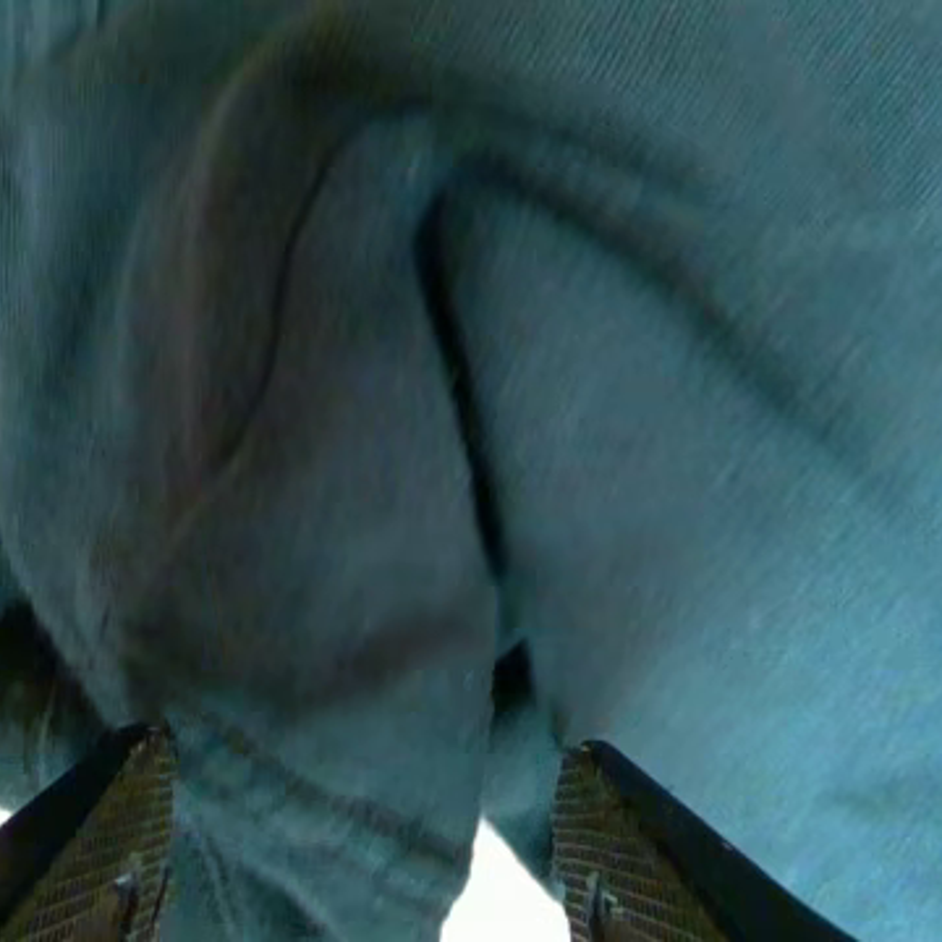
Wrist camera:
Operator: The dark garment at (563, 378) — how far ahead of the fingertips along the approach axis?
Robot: Roughly 3.6 centimetres.
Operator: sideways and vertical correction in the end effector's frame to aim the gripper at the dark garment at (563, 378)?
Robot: Move 2.6 centimetres to the right and 3.4 centimetres up.
